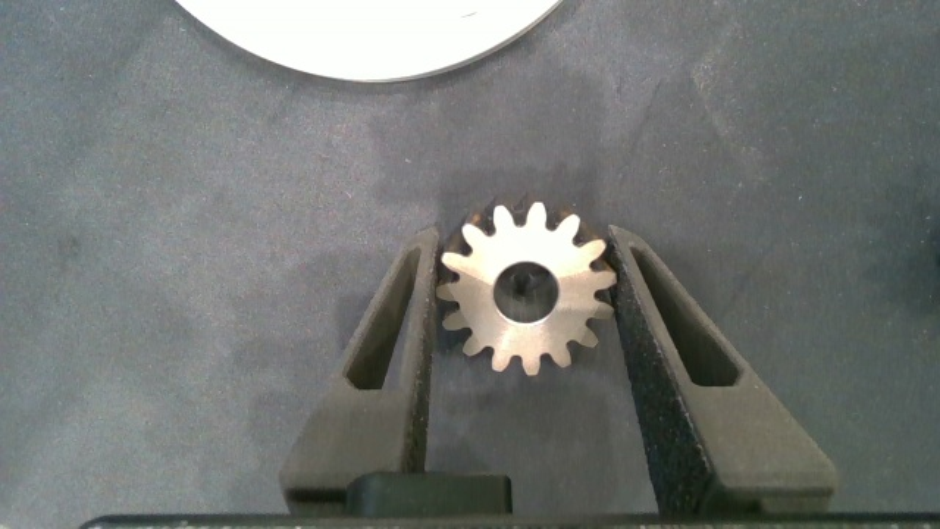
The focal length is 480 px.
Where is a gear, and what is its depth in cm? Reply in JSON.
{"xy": [523, 288], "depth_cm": 12.7}
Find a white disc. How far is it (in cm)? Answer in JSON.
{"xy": [373, 41], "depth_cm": 11.9}
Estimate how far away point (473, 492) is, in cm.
5.8
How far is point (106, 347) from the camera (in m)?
0.151
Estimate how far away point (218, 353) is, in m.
0.149
